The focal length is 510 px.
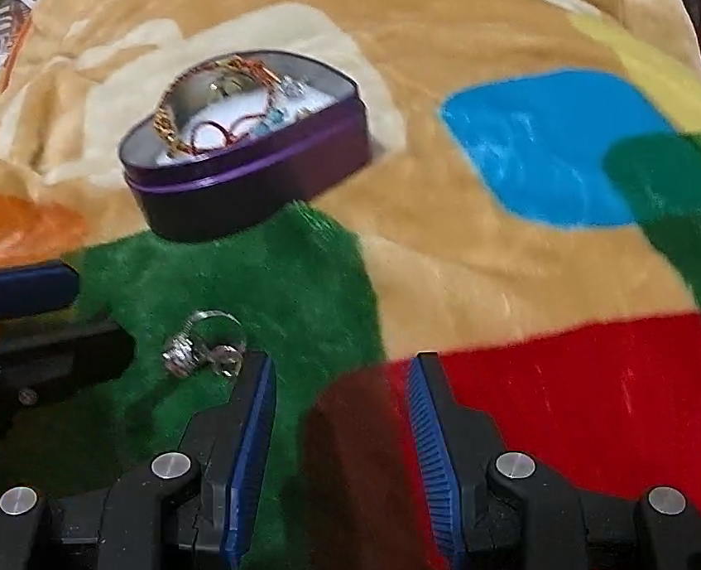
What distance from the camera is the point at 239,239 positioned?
0.194 m

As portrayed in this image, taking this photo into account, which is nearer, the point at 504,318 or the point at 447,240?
the point at 504,318

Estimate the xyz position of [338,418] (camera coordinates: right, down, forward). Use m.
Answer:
(-0.003, 0.039, 0.146)

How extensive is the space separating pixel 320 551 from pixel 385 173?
14.3cm

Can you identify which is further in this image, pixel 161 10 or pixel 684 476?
pixel 161 10

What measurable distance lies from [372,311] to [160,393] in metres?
0.075

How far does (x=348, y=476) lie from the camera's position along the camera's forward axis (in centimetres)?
13.5

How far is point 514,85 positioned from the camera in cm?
22.3

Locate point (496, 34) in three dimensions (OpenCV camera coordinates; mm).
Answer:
(80, -133, 244)

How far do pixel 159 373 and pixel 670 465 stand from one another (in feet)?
0.531

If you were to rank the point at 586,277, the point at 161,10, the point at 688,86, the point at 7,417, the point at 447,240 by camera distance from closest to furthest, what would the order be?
the point at 7,417 → the point at 586,277 → the point at 447,240 → the point at 688,86 → the point at 161,10

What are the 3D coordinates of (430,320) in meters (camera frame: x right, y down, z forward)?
(0.024, 0.011, 0.155)

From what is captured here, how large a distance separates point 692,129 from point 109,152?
0.301 meters

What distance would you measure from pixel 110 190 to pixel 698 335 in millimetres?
250

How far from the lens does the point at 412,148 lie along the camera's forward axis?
0.691 ft

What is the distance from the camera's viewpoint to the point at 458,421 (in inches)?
3.67

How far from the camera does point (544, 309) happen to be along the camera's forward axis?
5.82 inches

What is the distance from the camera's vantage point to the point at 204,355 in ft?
0.540

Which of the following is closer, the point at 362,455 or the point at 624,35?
the point at 362,455

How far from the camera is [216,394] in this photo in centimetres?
15.5

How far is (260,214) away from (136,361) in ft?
0.238

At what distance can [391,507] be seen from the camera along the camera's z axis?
12.8 centimetres

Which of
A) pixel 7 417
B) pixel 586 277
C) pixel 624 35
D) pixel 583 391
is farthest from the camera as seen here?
pixel 624 35
